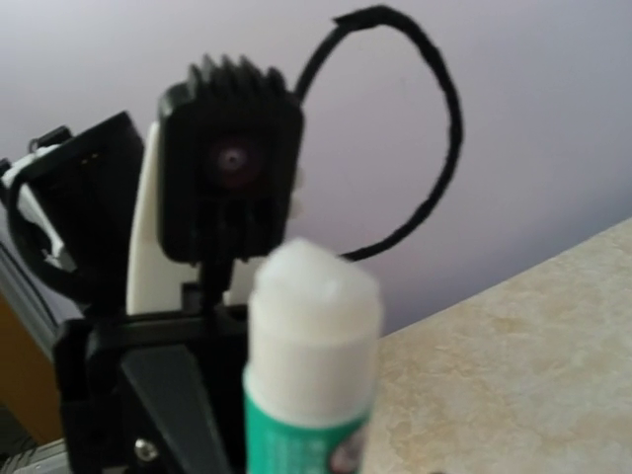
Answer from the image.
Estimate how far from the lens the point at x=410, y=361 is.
62.2 cm
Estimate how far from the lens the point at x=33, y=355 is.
134.5 cm
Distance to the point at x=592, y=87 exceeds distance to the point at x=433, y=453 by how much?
17.0 cm
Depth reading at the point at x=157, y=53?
58.4 cm
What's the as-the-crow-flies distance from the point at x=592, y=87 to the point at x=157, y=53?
59.2 cm
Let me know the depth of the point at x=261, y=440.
6.9 cm
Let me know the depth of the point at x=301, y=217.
67.8 cm
